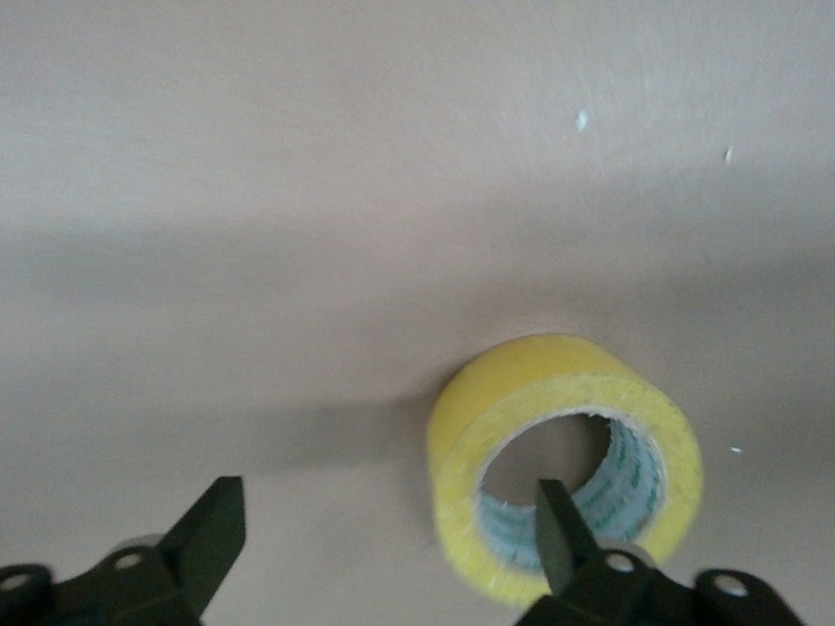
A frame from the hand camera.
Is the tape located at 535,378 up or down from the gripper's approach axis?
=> up
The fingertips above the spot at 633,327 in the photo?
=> no
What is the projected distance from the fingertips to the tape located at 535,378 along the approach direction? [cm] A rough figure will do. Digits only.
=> 2
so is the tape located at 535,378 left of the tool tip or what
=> no
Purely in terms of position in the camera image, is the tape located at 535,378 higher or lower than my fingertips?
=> higher
